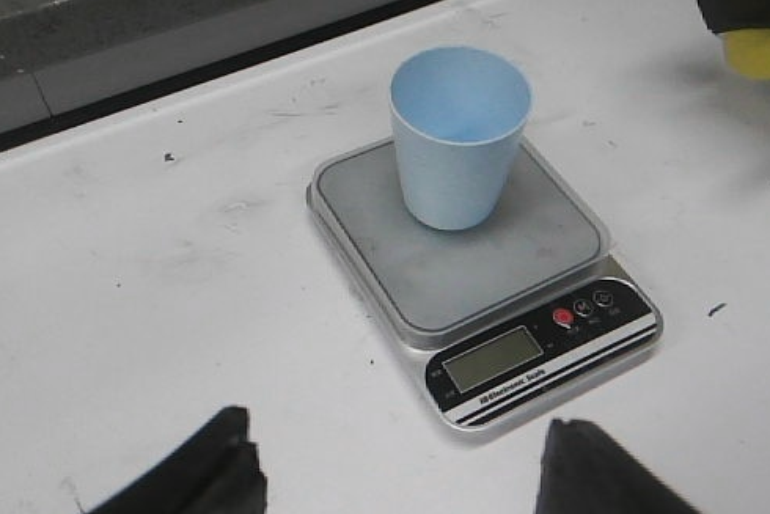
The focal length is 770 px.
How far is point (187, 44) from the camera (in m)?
0.556
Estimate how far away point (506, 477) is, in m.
0.404
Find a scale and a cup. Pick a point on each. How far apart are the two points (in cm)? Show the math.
Scale: pixel (513, 313), depth ≈ 43.7 cm
Cup: pixel (461, 98), depth ≈ 43.5 cm
Offset in the image plane ≈ 12.5 cm
Depth offset = 43.7 - 43.5 = 0.2 cm
Straight-line distance = √(offset in the image plane² + depth offset²) = √(12.5² + 0.2²) = 12.5 cm
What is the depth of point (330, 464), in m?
0.406
